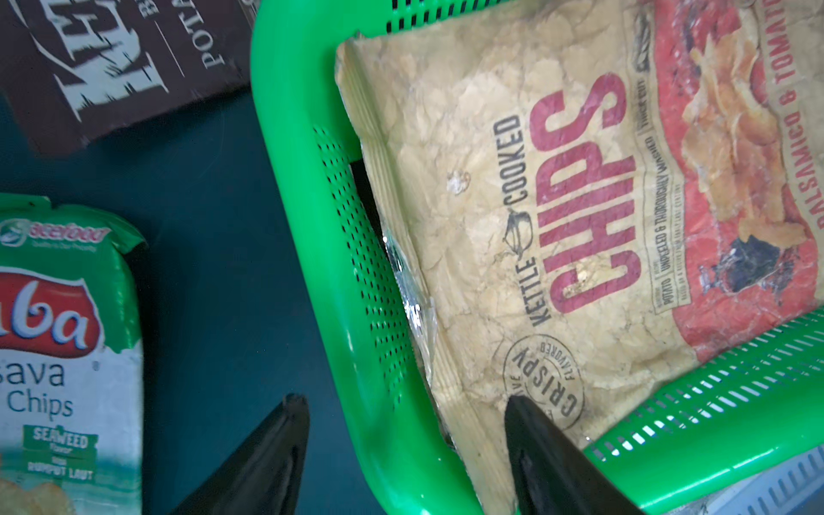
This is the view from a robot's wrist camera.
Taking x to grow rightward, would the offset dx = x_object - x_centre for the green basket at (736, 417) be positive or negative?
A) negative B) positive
B
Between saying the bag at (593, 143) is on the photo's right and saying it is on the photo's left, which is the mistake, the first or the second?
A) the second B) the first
A
